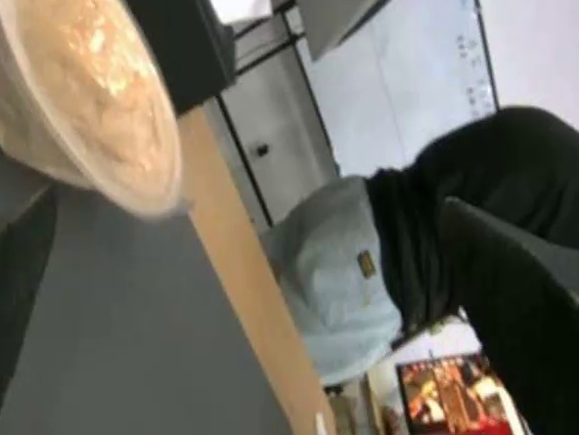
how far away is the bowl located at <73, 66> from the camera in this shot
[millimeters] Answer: I'd estimate 354 mm.
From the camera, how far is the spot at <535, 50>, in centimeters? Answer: Roughly 296.7 cm.
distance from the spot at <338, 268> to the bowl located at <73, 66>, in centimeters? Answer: Just about 101.2 cm.
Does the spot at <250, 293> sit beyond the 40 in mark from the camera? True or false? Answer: false
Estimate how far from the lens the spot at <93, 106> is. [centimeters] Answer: 37.3 cm or so.
